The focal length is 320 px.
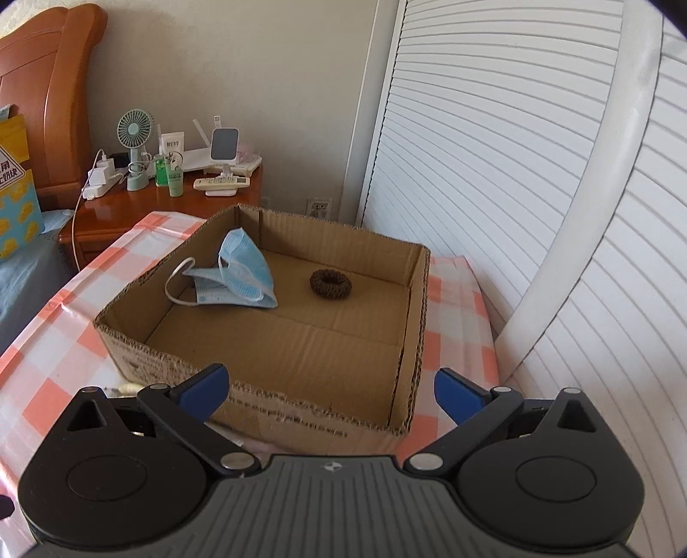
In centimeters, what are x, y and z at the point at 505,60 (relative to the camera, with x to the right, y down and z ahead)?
(26.3, -35.5, 33.1)

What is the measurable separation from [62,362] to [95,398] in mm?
300

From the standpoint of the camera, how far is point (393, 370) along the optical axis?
293 millimetres

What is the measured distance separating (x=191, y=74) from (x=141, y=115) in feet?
0.727

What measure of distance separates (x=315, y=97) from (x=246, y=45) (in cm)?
26.8

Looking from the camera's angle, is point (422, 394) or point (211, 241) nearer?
point (422, 394)

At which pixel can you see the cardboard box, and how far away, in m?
(266,412), 0.198 m

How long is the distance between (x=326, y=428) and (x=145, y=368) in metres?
0.148

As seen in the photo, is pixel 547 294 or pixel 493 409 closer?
pixel 493 409

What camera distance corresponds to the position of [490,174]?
42.2 cm

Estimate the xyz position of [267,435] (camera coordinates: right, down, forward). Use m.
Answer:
(-0.048, 0.106, 0.223)

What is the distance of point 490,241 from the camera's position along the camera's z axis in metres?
0.440

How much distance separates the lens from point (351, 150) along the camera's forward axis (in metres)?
0.945

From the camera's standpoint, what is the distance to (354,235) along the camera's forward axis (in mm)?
383

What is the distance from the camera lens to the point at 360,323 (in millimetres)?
343

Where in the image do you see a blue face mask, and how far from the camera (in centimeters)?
(241, 274), 30.2 centimeters

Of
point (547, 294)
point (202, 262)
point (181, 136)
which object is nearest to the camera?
point (547, 294)

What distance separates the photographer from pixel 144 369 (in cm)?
21.9

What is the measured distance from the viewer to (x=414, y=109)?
643 mm
